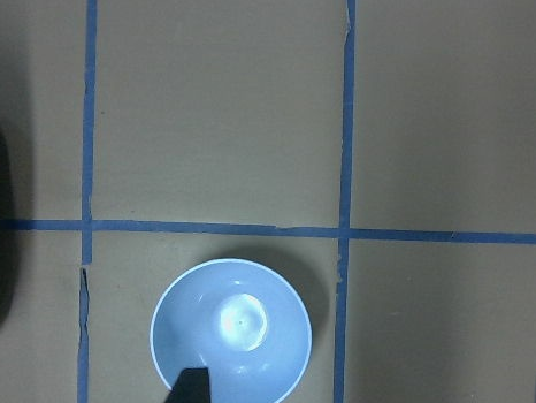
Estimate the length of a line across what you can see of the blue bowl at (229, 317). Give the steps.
Actual span ≈ 13.6 cm
Opposite edges: (163, 295), (301, 377)
Apparent span = sqrt((301 - 163)^2 + (377 - 295)^2) = 161 px
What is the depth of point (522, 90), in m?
0.494
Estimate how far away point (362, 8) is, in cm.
49.7
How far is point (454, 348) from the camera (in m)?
0.500
